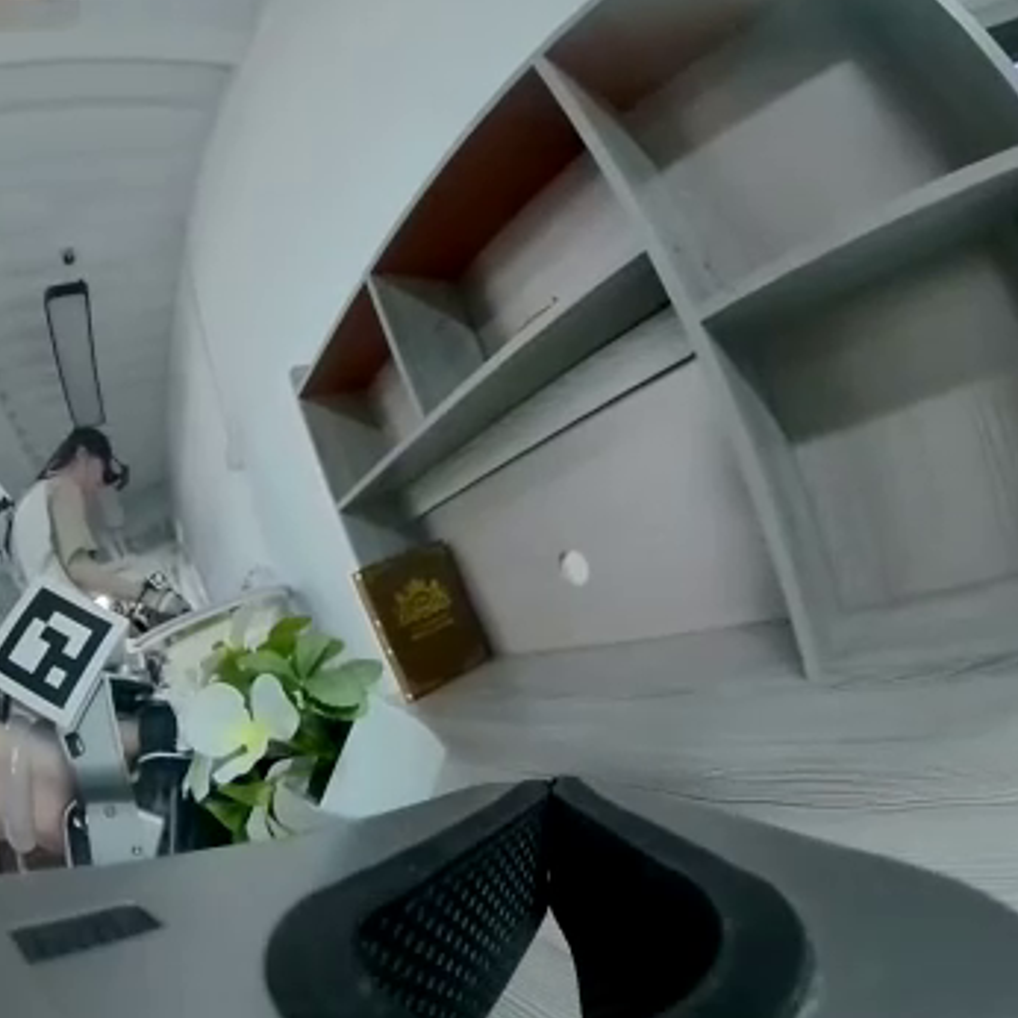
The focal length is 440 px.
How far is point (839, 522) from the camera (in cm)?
35.6
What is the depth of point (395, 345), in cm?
46.1
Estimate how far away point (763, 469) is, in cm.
27.6
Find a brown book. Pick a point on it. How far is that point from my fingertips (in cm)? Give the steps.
Where the fingertips would meet: at (521, 774), depth ≈ 10.7 cm
Brown book: at (413, 592), depth ≈ 68.6 cm
Forward = object depth - fingertip depth = 68.6 - 10.7 = 57.9 cm
Right of the fingertips ≈ -20.7 cm
Down from the fingertips ≈ -0.9 cm
Total distance = √(forward² + right² + down²) = √(57.9² + (-20.7)² + (-0.9)²) = 61.5 cm
